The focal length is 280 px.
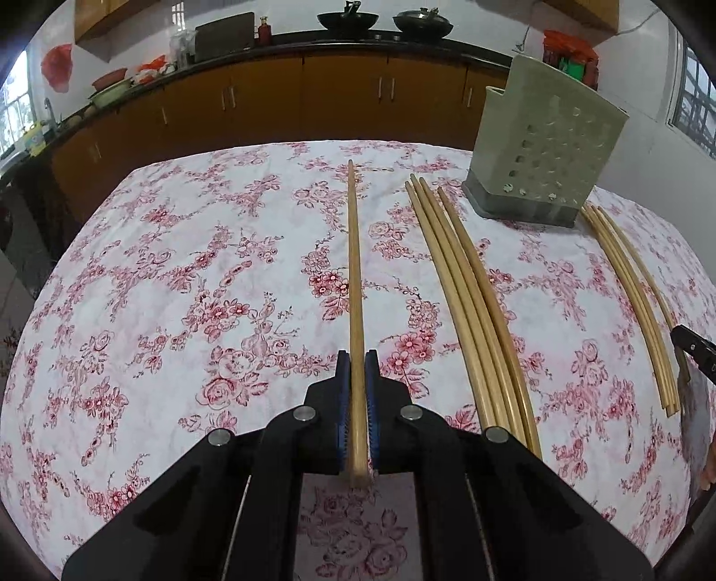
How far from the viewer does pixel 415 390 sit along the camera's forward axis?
12.4 centimetres

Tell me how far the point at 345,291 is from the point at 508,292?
0.350 ft

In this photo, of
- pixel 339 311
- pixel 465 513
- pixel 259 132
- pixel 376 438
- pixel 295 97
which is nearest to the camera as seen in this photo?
pixel 465 513

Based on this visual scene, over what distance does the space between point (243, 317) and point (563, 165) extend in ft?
0.884

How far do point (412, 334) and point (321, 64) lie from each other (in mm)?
1308

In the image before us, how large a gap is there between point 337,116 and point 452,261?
1272 mm

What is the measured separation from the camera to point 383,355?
135 mm

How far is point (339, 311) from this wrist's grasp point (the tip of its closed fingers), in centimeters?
3.2

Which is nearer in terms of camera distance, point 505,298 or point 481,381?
point 481,381

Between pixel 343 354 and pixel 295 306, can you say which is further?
pixel 295 306

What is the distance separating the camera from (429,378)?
12.8 centimetres

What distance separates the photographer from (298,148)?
11.38 inches

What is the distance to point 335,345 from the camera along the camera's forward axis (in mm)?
137

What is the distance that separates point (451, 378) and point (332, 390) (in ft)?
0.217

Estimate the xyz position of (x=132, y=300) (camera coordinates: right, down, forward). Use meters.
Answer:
(-0.159, 0.007, 0.148)

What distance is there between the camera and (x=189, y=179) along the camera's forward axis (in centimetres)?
25.1

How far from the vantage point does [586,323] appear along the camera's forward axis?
14.7cm

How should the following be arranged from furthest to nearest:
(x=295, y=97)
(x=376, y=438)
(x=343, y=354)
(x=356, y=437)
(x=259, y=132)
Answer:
1. (x=259, y=132)
2. (x=295, y=97)
3. (x=343, y=354)
4. (x=356, y=437)
5. (x=376, y=438)

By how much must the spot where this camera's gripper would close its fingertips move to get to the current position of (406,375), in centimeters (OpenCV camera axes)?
(2.4, 0.7, -0.2)

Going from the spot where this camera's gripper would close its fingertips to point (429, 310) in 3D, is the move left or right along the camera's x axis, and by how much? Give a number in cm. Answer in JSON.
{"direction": "right", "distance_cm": 4.1}

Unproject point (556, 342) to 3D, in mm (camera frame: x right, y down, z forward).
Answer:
(126, 33, 139)

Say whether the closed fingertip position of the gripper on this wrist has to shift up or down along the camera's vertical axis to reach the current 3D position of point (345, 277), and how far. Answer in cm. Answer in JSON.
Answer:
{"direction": "up", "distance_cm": 4.2}

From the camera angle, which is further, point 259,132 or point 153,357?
point 259,132

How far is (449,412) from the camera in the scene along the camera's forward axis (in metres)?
0.116

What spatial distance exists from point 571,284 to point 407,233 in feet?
0.458

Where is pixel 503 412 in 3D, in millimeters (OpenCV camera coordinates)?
(72, 60, 112)

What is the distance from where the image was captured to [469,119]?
3.672 ft
